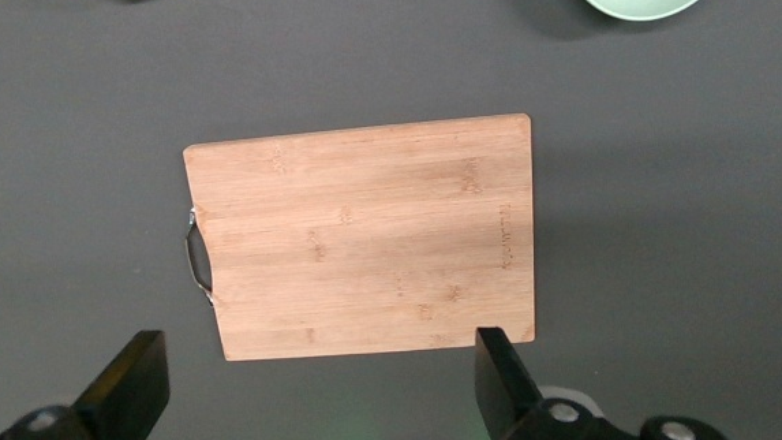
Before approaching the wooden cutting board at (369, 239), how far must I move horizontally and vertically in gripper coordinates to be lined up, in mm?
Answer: 22 millimetres to the right / 45 millimetres down
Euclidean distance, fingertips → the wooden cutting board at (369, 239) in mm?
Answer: 363 millimetres
